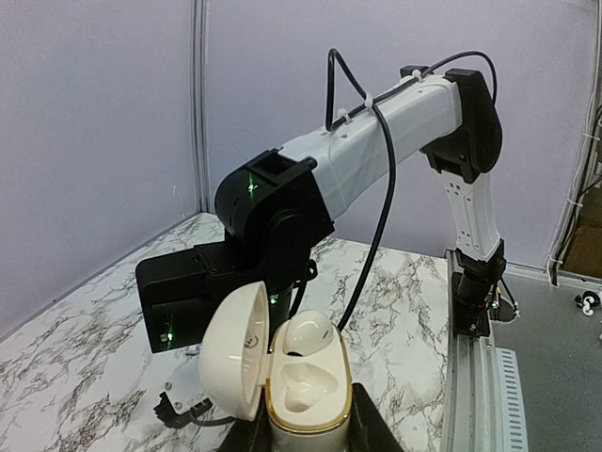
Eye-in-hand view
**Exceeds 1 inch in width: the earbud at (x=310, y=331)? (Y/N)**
N

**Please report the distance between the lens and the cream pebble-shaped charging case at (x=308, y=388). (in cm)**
8

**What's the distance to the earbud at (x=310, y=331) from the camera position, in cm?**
9

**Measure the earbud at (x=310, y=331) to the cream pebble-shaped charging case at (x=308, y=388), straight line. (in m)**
0.02

